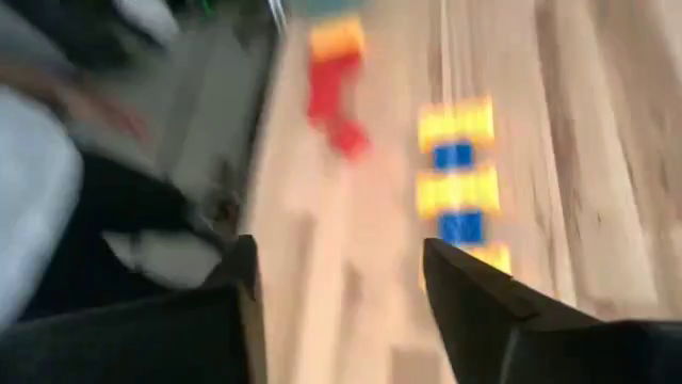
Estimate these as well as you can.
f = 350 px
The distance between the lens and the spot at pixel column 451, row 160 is 290mm.
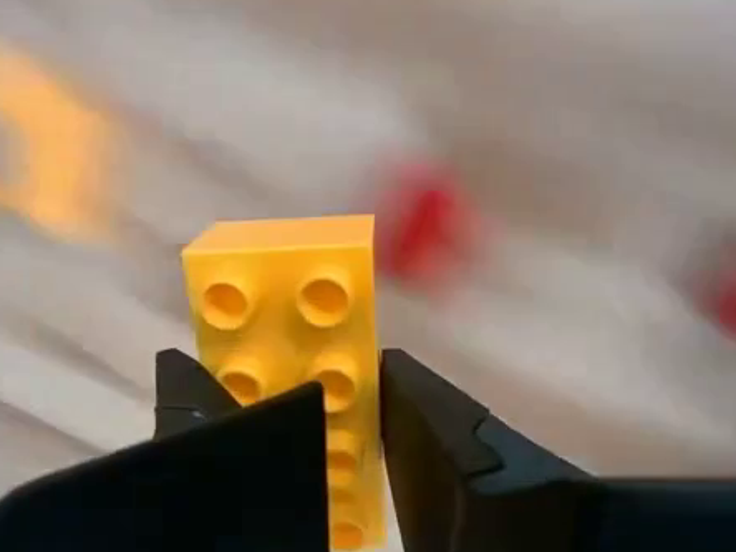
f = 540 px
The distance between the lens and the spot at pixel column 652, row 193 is 217mm.
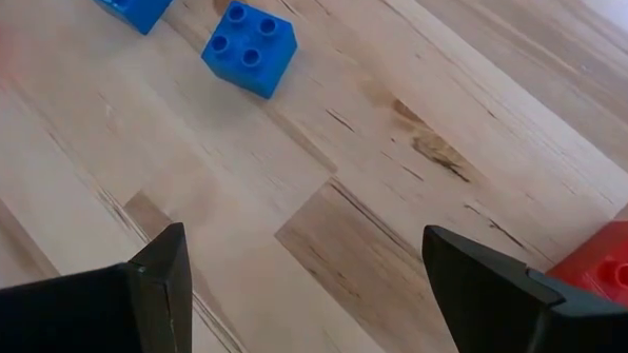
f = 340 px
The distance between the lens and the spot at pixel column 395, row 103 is 166mm.
